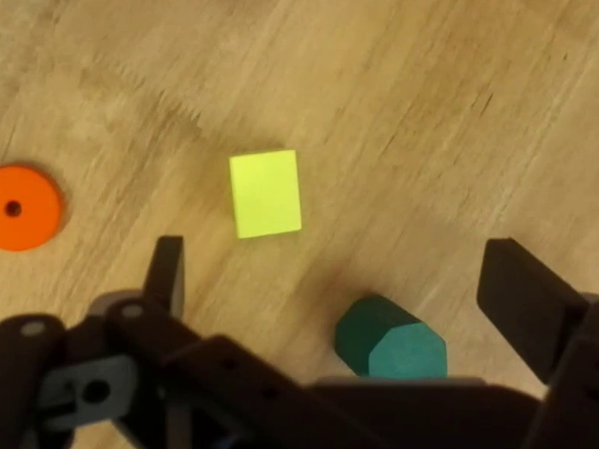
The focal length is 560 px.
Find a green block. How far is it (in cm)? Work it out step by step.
Position in the image: (392, 340)
Edge pixels: (334, 337), (440, 337)
Apparent size = 440 − 334 = 106 px
Physical size ≈ 4.9 cm
Depth = focal length × physical size ÷ apparent size = 560 × 4.9 ÷ 106 = 25.9 cm
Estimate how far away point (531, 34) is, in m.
0.275
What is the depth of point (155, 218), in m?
0.253
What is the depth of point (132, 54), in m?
0.243
